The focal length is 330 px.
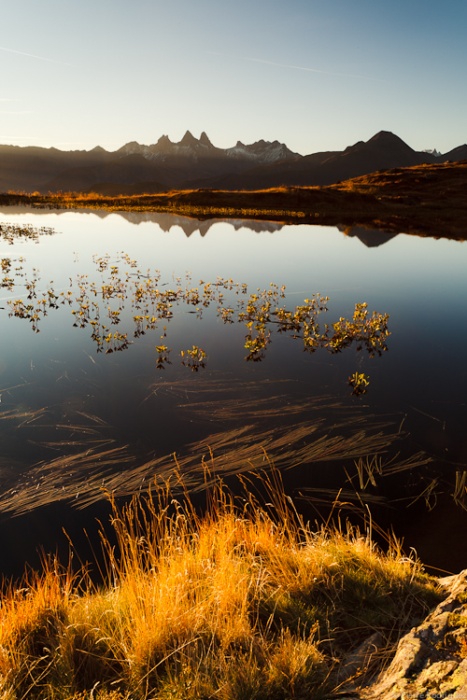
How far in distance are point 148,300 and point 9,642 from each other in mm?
14771

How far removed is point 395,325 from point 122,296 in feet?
42.5

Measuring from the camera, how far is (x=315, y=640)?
279 cm

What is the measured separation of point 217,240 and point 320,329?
21.6 meters

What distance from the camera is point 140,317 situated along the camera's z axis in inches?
546

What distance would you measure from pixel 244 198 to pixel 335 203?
1892 cm

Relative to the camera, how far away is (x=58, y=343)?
436 inches

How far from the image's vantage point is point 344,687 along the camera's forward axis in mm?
2410

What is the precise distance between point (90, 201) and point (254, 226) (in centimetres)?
5253

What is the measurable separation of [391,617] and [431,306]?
16.3 metres

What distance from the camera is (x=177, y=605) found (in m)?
3.07

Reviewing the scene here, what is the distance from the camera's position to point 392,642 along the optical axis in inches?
108

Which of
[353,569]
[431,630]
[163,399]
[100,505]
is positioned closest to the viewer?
[431,630]

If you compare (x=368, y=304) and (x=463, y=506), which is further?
(x=368, y=304)

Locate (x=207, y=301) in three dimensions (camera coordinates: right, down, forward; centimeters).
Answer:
(-129, -246, 1662)

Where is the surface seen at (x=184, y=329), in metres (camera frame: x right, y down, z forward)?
(-1.94, -0.83, 13.09)

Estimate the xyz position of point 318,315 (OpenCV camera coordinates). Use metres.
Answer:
(3.78, -1.56, 14.79)

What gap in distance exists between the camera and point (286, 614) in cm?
307

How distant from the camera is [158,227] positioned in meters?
39.6

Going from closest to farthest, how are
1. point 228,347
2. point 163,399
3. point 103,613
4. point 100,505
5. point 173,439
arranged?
point 103,613 < point 100,505 < point 173,439 < point 163,399 < point 228,347

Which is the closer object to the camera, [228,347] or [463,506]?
[463,506]

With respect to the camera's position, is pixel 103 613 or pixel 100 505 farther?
pixel 100 505

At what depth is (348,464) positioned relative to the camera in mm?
6168
